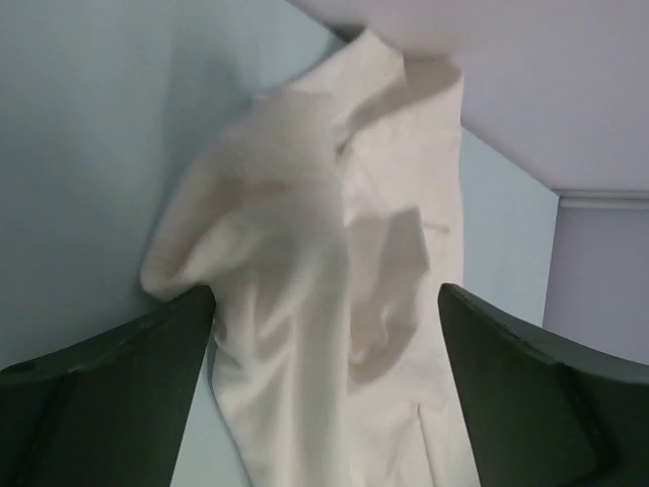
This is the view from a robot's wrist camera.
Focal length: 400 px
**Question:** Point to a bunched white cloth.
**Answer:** (x=335, y=255)

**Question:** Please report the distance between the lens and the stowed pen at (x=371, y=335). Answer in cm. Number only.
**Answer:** not in this picture

